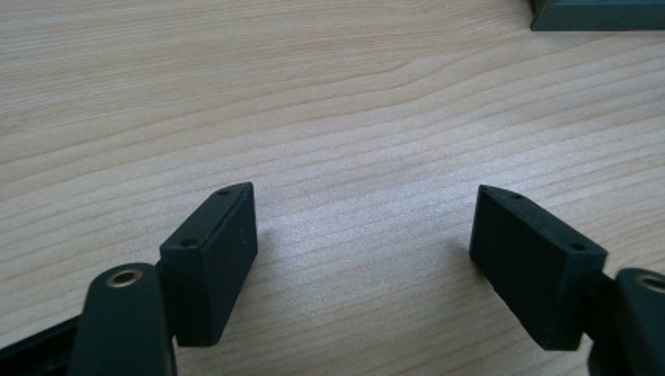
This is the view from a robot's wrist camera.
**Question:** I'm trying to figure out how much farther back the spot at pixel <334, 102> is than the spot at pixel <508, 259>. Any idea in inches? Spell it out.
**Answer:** Three inches.

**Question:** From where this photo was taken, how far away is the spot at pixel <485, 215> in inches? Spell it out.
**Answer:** Three inches.

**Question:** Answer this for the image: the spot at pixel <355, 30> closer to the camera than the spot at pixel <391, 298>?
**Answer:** No.

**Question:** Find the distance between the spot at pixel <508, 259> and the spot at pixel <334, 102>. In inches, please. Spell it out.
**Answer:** Four inches.

